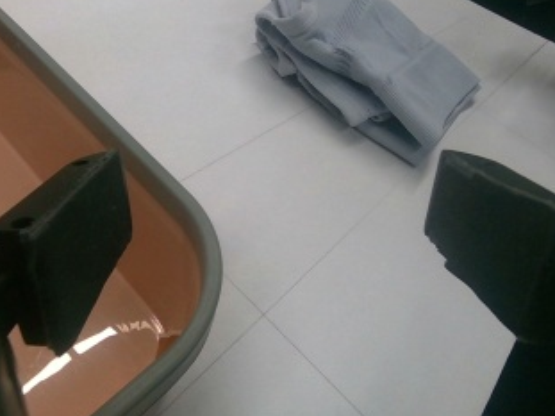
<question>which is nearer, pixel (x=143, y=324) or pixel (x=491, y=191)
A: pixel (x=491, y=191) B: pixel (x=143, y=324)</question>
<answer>A</answer>
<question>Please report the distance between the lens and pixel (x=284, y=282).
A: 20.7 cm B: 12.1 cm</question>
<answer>A</answer>
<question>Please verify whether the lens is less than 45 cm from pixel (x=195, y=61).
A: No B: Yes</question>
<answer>B</answer>
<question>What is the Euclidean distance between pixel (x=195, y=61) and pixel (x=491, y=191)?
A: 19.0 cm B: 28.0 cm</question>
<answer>B</answer>
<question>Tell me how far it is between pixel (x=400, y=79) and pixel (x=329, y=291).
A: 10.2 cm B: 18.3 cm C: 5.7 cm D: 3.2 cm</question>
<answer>B</answer>
